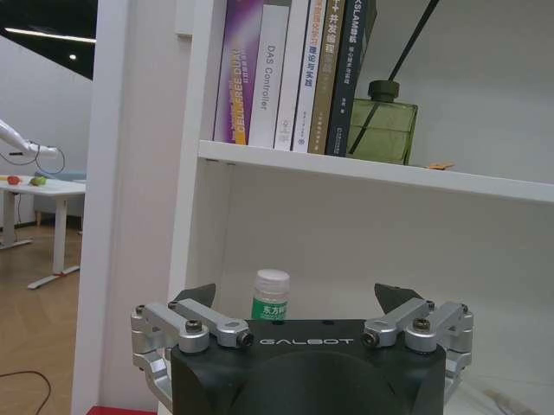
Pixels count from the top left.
In terms of distance from the camera, does the surface at 140,31 exceed the surface at 78,183?
nope
Say how far the surface at 267,152 is from the surface at 415,229.
36.5 cm
What's the depth of the surface at 539,124 in this frame?
57.7 cm
